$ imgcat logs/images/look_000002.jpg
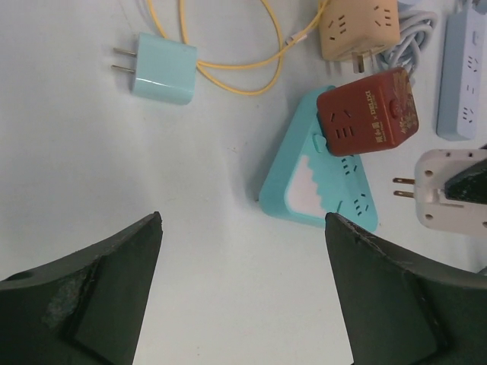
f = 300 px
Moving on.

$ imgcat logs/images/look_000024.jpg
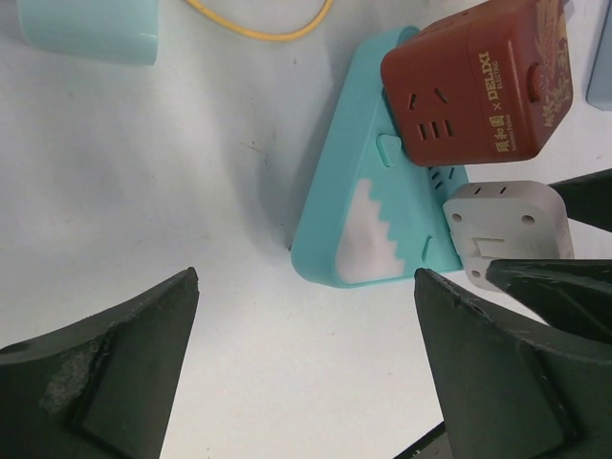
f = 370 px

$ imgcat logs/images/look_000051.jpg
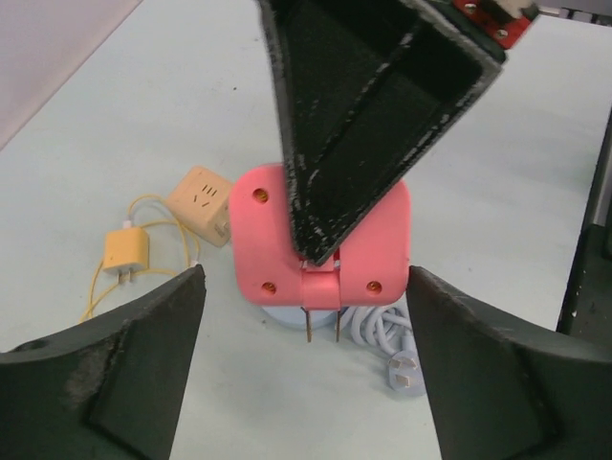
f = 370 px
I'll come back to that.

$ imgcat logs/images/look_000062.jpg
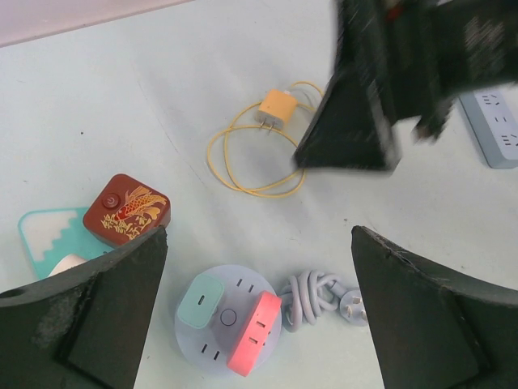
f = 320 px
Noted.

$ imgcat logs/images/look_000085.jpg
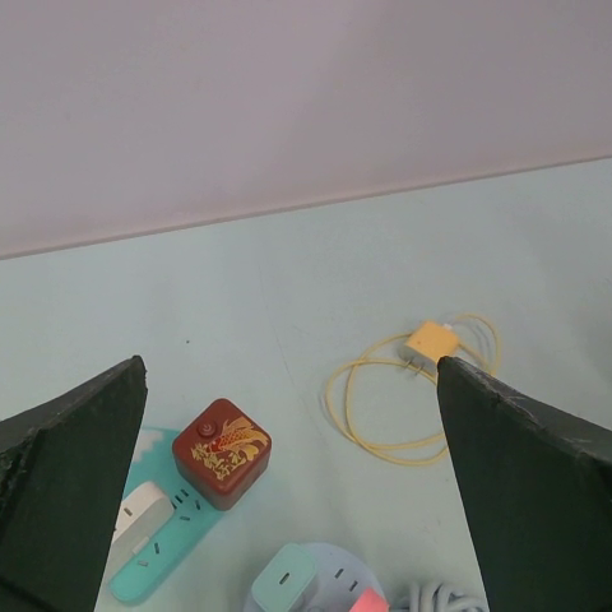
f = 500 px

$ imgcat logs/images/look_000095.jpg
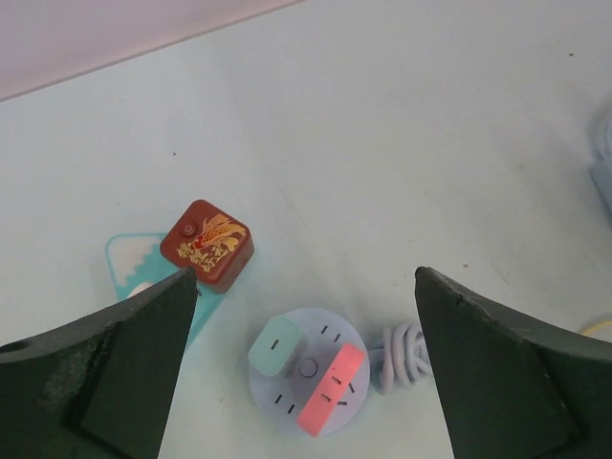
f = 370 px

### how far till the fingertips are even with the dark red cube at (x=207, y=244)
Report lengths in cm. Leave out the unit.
9.9

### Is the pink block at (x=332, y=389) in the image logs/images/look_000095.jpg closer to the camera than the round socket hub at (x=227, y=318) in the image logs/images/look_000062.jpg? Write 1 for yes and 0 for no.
1

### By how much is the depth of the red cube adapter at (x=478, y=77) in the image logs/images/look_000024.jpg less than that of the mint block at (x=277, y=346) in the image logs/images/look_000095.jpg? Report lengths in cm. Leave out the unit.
13.3

